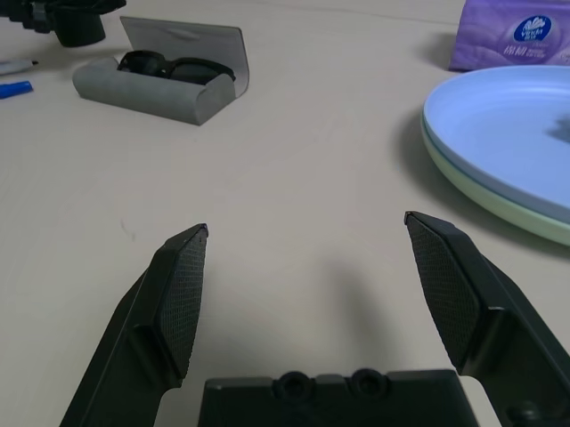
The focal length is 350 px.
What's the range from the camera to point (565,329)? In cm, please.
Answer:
15.6 cm.
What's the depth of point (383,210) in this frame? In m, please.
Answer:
0.213 m.
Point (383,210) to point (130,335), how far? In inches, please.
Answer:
6.6 in.
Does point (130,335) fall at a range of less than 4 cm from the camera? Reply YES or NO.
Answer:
NO.
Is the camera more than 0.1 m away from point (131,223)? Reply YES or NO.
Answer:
YES.
